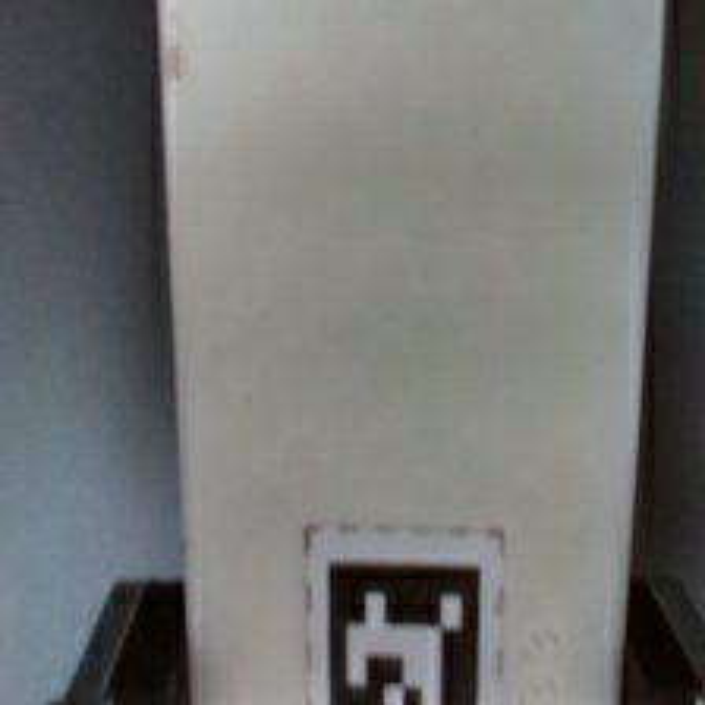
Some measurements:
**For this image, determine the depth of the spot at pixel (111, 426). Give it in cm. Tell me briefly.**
Looks like 10.7 centimetres.

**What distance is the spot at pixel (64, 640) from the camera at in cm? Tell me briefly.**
I'd say 11.2 centimetres.

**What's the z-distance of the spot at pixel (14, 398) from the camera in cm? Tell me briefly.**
Its depth is about 10.7 centimetres.

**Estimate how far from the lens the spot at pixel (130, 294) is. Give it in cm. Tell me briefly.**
It's roughly 10.4 centimetres from the lens.

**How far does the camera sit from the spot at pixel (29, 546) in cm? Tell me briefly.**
I'd say 11.0 centimetres.

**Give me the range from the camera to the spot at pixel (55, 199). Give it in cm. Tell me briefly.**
About 10.3 centimetres from the camera.

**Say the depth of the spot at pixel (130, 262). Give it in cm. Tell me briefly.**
The spot at pixel (130, 262) sits about 10.4 centimetres away.

